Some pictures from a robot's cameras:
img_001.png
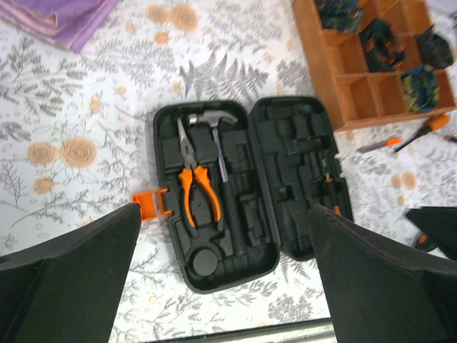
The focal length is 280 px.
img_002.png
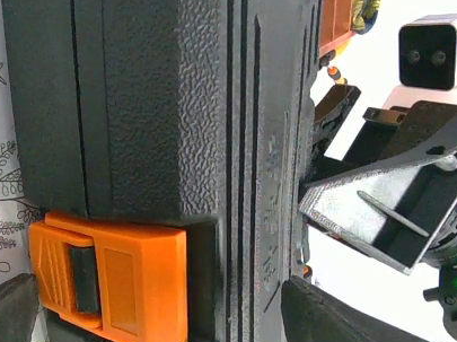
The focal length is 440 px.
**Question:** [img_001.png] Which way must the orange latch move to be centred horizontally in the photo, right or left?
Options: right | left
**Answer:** right

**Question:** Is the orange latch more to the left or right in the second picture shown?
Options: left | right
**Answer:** left

